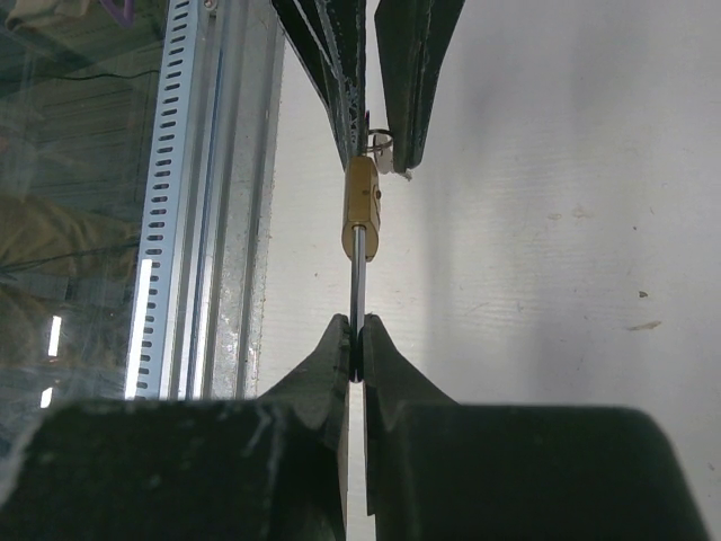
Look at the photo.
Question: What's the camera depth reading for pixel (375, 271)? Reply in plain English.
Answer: From the viewpoint of this photo, pixel (375, 271) is 0.282 m away.

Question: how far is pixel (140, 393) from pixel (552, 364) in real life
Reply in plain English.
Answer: Pixel (140, 393) lies at a distance from pixel (552, 364) of about 0.302 m.

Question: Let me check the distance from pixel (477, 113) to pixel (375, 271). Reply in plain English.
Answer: Pixel (375, 271) lies at a distance from pixel (477, 113) of about 0.116 m.

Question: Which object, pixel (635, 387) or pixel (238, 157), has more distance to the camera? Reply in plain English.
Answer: Of the pair pixel (635, 387) and pixel (238, 157), the one farther out is pixel (238, 157).

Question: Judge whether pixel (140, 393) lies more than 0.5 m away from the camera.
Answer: No

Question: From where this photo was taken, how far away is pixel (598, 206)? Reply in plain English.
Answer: From where the picture was taken, pixel (598, 206) is about 0.238 m away.

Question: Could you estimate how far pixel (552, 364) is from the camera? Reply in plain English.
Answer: Measured from the camera, pixel (552, 364) is 0.237 m away.

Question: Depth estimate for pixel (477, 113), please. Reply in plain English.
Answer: The z-distance from the camera to pixel (477, 113) is 0.270 m.

